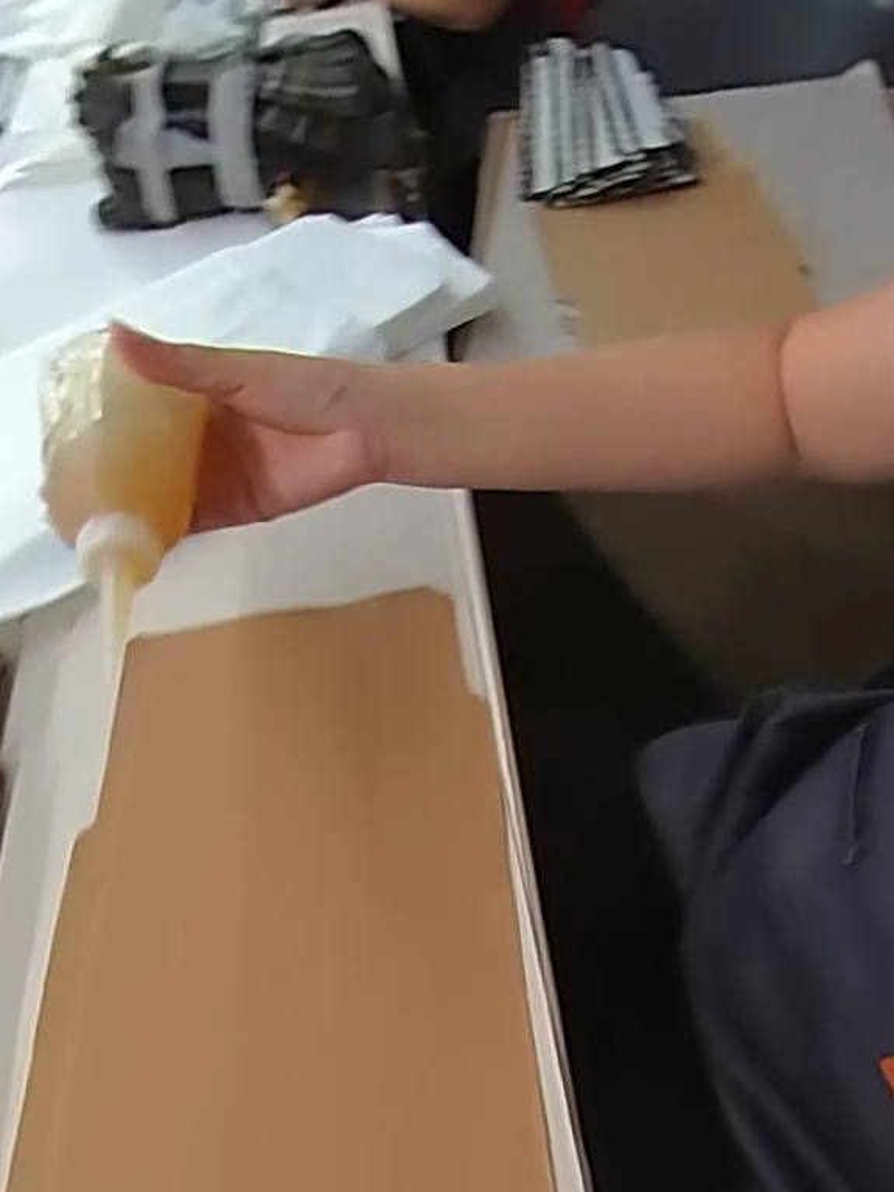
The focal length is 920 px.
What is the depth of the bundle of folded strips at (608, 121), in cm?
92.7
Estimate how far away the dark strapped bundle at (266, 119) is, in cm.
80.8
